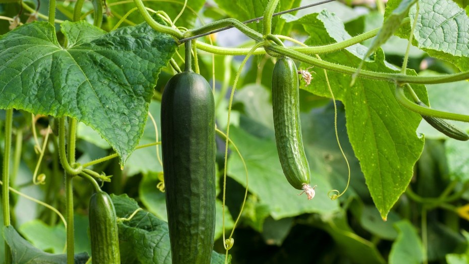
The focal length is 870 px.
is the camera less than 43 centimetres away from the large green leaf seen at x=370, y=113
no
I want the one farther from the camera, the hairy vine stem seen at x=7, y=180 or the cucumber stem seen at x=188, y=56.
the hairy vine stem
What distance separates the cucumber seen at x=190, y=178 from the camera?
around 58 centimetres
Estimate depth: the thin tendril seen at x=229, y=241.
around 64 centimetres
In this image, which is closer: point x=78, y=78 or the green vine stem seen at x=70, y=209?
point x=78, y=78
